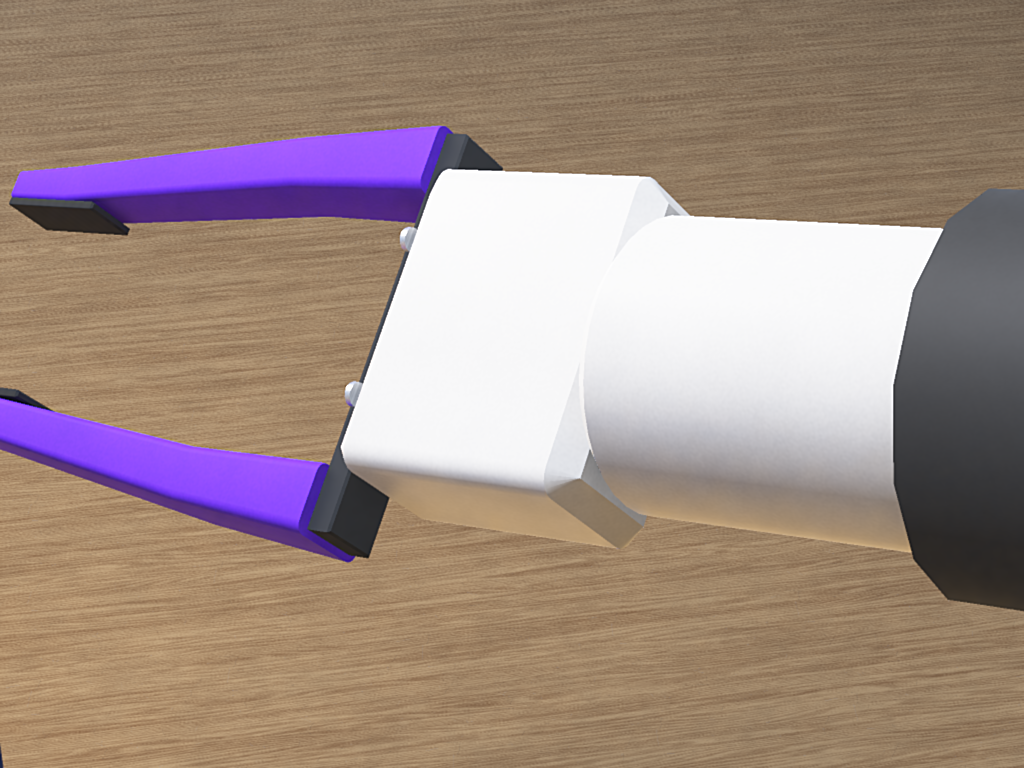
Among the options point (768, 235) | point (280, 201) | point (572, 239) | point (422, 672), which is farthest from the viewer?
point (422, 672)

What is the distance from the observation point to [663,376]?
0.41 m

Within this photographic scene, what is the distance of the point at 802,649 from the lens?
219.7 centimetres

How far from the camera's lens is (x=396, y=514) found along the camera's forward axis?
2.45m

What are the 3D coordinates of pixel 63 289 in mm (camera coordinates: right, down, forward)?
(-571, -120, 2991)

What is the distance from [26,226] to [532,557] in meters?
1.14

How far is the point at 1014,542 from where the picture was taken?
0.37m

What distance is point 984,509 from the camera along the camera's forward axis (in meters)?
0.37

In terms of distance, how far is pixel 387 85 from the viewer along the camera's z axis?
12.067ft

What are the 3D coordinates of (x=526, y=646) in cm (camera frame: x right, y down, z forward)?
(1.4, 24.7, 221.3)

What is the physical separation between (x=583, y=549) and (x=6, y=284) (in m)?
1.00

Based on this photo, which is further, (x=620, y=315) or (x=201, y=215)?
(x=201, y=215)

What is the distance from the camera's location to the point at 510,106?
357.7 cm

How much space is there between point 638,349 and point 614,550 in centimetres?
196.8

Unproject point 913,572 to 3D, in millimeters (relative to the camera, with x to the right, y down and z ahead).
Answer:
(396, 186, 2318)

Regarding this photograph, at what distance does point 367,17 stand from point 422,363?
3611 millimetres

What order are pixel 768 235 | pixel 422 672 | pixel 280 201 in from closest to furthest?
pixel 768 235 < pixel 280 201 < pixel 422 672

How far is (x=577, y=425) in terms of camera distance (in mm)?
426

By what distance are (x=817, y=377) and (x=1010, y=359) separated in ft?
0.12

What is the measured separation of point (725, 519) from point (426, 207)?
9.6 centimetres

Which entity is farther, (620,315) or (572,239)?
(572,239)

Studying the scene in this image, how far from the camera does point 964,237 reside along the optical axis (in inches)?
14.91
